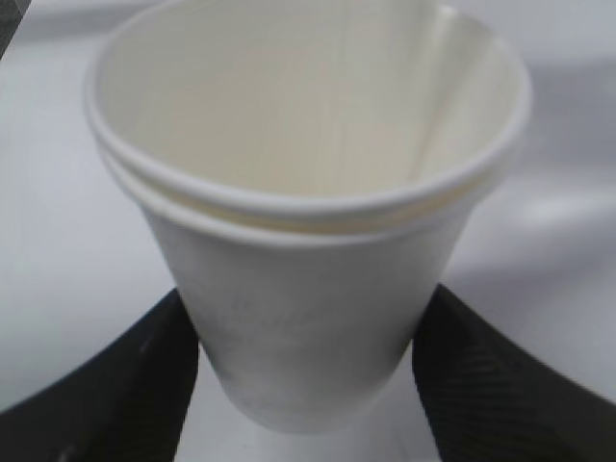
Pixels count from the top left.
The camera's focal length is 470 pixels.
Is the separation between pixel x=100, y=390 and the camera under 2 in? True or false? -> False.
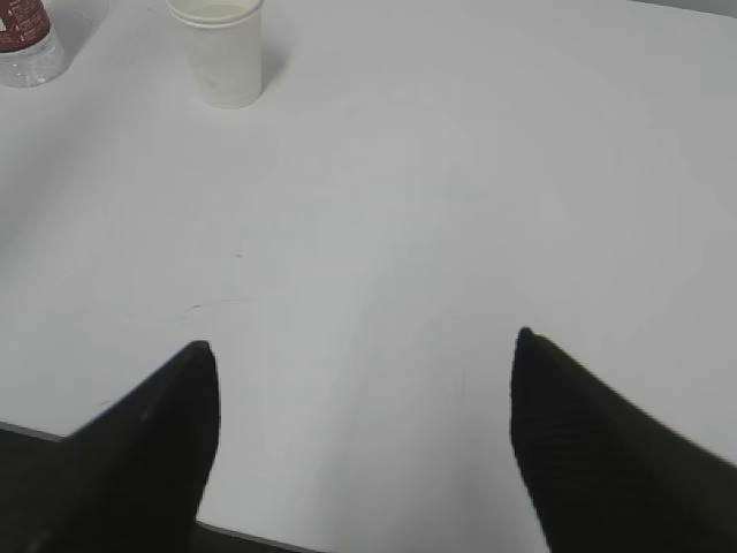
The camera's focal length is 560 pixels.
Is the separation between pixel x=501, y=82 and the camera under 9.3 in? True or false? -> False.
